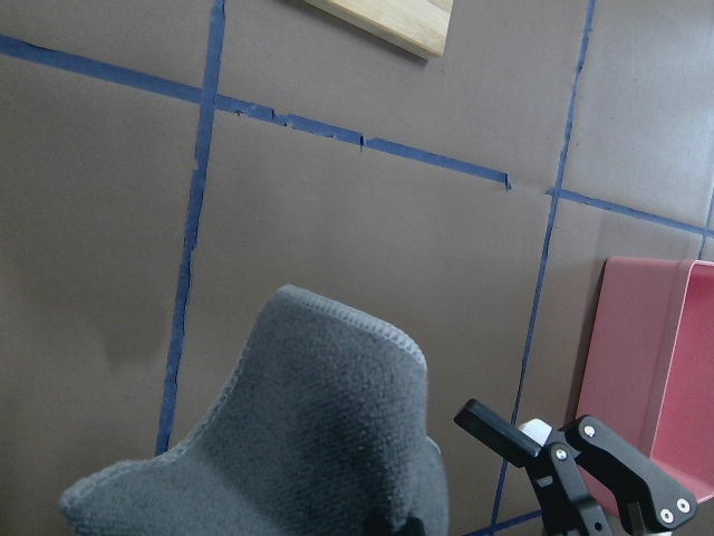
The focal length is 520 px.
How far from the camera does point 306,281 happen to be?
405mm

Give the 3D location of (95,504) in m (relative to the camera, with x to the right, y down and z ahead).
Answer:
(-0.082, 0.073, 0.163)

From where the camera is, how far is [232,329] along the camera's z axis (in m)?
0.38

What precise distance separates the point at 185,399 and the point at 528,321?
37.8cm

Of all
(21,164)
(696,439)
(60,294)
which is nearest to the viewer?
(21,164)

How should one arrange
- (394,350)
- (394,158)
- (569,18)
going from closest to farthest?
(394,350), (394,158), (569,18)

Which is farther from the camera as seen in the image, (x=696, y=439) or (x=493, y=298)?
(x=696, y=439)

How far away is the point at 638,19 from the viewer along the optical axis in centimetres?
60.7

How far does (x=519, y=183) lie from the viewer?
53.1 cm

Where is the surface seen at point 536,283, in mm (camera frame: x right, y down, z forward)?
(198, 13, 575)

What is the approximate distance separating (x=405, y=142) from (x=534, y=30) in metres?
0.20

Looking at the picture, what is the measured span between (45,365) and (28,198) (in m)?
0.10

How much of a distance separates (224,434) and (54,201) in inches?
7.76

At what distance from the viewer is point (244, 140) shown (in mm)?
359

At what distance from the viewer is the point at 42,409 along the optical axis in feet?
1.03

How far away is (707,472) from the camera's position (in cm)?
73.5

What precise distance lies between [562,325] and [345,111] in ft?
1.26

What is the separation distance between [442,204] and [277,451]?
340mm

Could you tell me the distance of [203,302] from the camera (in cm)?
36.1

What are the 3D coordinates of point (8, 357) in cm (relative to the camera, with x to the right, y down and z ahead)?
(-20.2, 5.0, 30.0)

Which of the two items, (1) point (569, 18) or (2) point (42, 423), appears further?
(1) point (569, 18)

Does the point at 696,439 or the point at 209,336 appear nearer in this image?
the point at 209,336

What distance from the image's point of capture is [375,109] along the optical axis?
0.42m
